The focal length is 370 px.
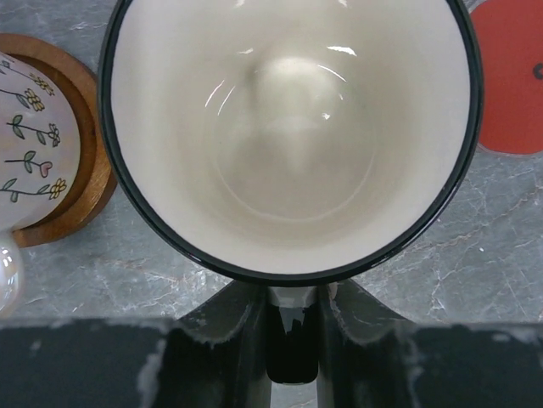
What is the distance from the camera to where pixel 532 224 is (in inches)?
7.52

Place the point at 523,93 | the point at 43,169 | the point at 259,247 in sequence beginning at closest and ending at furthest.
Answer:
the point at 259,247
the point at 43,169
the point at 523,93

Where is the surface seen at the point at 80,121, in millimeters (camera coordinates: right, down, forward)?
(-96, -41, 191)

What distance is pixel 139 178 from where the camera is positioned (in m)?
0.097

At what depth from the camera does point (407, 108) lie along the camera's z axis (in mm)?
105

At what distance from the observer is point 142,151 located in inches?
3.99

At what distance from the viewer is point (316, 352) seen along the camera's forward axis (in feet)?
0.354

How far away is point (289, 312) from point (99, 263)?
0.145 metres

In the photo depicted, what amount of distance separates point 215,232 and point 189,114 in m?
0.041

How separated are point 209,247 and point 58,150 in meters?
0.116

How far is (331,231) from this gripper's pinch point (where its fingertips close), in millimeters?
40

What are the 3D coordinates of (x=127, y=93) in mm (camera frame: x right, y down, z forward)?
(-37, -29, 98)

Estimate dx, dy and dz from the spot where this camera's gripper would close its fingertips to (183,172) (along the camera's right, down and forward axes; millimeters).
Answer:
(-36, -29, -35)

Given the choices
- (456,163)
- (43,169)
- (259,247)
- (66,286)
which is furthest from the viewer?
(66,286)

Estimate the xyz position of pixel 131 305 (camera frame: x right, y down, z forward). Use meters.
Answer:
(-0.077, 0.056, 0.209)

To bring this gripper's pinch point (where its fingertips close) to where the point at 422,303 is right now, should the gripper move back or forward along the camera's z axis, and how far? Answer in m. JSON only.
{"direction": "forward", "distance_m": 0.049}

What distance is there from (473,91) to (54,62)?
0.198 m

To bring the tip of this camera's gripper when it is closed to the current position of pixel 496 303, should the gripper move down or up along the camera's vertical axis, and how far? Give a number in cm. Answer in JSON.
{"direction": "down", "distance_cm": 3.7}

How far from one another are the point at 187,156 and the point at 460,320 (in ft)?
0.568

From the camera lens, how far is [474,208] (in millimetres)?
193

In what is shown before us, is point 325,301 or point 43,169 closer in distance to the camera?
point 325,301

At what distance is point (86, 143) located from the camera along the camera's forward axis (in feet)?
0.631

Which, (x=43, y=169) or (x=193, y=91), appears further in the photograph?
(x=43, y=169)

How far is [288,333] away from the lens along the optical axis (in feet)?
0.348

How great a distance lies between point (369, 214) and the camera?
10.5 centimetres

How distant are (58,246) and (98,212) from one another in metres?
0.030
